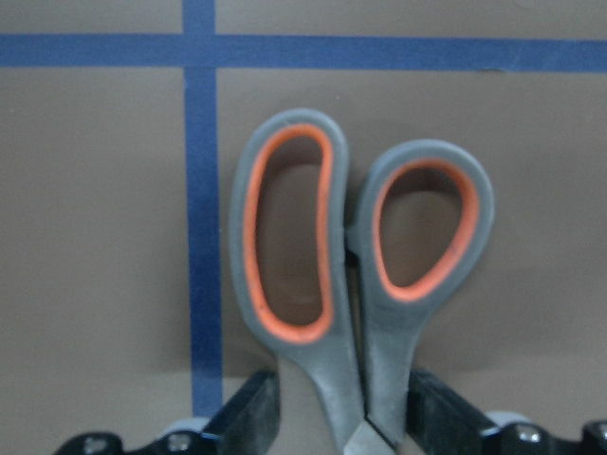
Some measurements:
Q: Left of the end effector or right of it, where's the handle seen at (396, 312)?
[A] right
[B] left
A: [A]
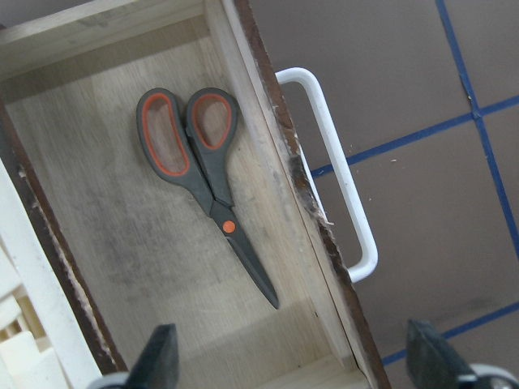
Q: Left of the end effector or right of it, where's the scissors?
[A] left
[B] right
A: [A]
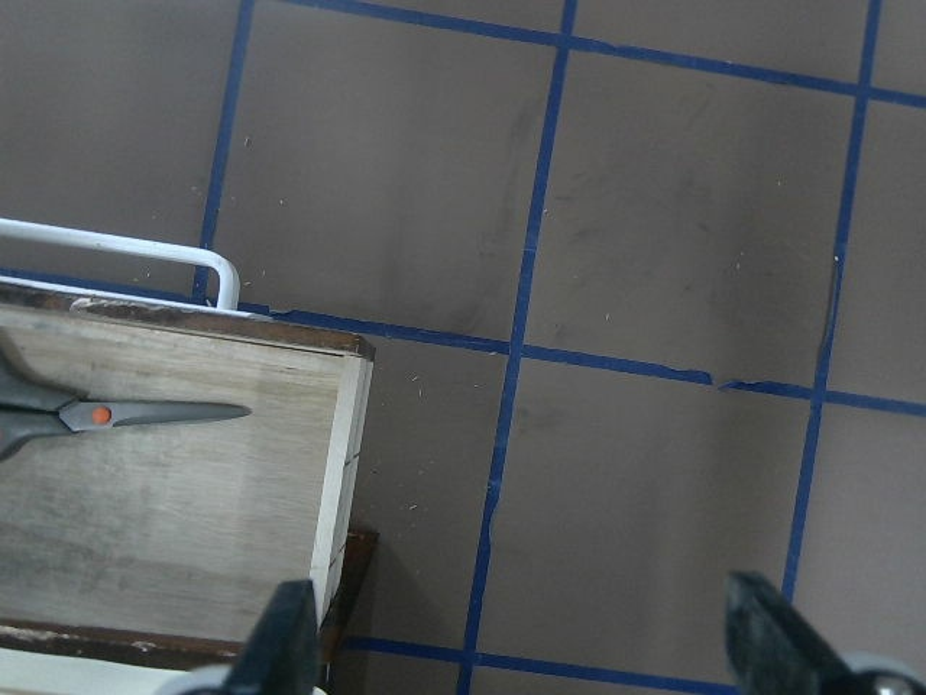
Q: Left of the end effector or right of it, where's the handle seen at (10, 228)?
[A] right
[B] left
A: [B]
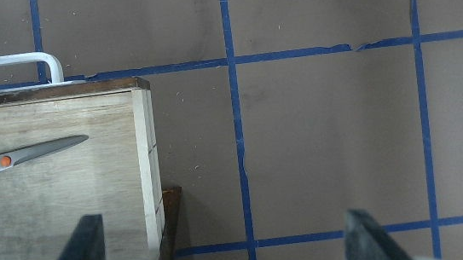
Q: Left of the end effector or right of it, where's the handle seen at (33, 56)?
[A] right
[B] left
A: [B]
